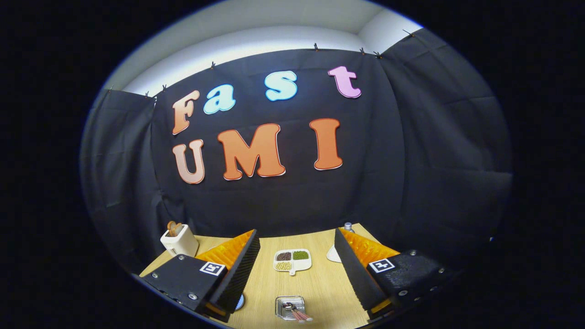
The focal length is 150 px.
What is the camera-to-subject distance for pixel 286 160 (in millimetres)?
789

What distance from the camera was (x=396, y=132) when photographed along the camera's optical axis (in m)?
0.750

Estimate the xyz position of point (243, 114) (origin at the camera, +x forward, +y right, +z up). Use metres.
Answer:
(0.749, -0.297, 0.357)

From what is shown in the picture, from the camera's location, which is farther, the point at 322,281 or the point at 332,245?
the point at 332,245

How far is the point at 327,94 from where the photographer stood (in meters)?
0.749

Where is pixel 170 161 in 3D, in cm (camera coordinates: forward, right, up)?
(78.2, -89.6, 7.7)

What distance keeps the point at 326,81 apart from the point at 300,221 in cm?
97.9

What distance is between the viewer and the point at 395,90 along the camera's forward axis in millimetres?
684

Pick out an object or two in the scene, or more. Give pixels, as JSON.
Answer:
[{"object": "wire cutlery holder", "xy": [289, 307]}]

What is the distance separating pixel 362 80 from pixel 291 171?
0.823 meters

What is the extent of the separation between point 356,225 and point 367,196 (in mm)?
216

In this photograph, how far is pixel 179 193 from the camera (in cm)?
82.1

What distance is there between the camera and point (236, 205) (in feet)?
2.683

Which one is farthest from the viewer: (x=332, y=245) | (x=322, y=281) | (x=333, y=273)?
(x=332, y=245)

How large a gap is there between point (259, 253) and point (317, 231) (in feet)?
1.319

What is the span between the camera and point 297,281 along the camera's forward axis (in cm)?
39.2

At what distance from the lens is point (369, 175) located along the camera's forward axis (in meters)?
0.821

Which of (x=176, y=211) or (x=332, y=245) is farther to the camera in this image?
(x=176, y=211)
